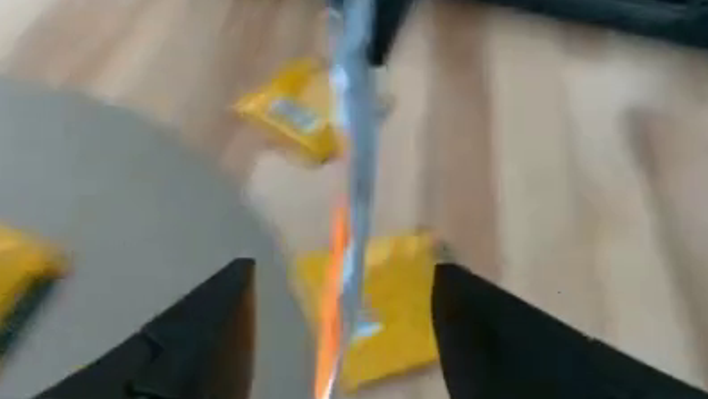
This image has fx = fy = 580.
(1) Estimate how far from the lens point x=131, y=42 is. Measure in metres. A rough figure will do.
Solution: 0.37 metres
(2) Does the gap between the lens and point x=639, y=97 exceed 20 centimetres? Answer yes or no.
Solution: yes
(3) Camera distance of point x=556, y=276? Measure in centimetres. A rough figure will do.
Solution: 31 centimetres
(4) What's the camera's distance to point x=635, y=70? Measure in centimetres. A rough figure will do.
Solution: 46 centimetres
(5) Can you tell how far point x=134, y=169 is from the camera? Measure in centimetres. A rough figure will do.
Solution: 30 centimetres
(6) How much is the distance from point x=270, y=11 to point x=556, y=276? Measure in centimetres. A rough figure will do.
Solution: 27 centimetres
